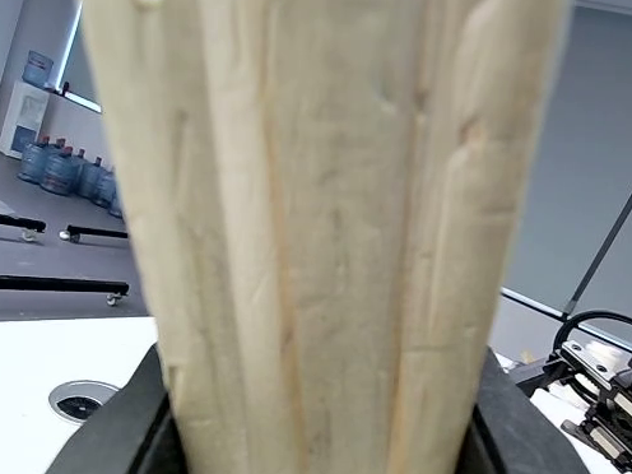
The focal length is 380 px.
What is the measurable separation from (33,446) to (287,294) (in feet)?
0.896

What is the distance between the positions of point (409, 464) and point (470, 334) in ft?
0.076

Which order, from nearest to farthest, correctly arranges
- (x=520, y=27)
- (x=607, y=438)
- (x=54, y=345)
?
1. (x=520, y=27)
2. (x=607, y=438)
3. (x=54, y=345)

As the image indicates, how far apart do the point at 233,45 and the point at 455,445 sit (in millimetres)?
67

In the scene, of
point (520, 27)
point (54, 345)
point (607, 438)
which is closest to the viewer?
point (520, 27)

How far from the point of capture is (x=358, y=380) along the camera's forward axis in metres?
0.058

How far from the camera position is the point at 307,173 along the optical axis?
5.8 centimetres

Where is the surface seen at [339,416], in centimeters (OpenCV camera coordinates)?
(0.4, 2.8, 5.8)

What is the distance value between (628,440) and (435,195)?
30.0cm

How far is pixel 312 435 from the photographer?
5.8cm

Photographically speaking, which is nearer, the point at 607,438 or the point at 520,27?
the point at 520,27

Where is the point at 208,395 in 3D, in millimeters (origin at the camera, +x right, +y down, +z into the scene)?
(-17, 25, 59)

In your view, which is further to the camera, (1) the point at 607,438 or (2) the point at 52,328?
(2) the point at 52,328

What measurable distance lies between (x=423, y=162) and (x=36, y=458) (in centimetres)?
29.0

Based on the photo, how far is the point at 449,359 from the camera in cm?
5.8

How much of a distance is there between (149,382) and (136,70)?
48mm

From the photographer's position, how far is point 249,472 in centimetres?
5.9

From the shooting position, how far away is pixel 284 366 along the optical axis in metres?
0.058

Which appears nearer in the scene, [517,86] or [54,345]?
[517,86]

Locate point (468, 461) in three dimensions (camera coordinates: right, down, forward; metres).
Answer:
(0.025, 0.036, 0.057)

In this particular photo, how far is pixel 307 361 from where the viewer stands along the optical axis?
0.192 feet

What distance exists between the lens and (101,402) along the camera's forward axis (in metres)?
0.296

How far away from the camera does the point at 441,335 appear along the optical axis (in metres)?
0.059
